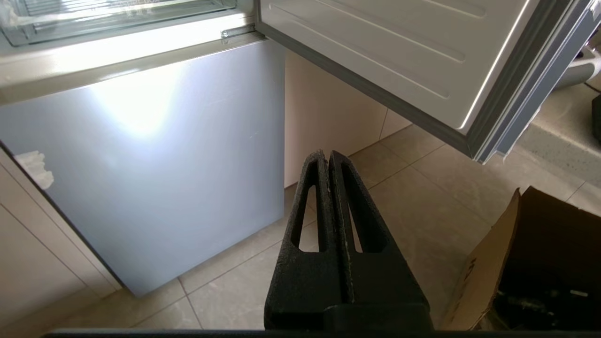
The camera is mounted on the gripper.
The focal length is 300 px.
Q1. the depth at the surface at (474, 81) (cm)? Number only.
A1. 39.5

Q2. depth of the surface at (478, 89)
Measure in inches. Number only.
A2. 15.6

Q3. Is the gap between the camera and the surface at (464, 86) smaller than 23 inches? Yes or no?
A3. yes

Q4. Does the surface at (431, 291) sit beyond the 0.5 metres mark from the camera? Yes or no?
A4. yes

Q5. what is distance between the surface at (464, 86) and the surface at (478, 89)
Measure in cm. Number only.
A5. 2.0

